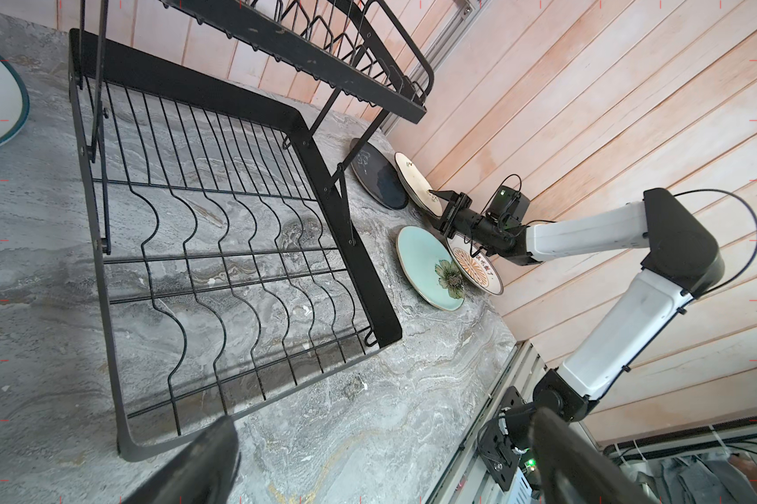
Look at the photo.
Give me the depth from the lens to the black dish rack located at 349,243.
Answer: The range from the camera to the black dish rack located at 349,243 is 45.4 cm.
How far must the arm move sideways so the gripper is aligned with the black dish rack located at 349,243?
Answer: The left/right gap between the gripper fingers and the black dish rack located at 349,243 measures 4.7 cm to the left.
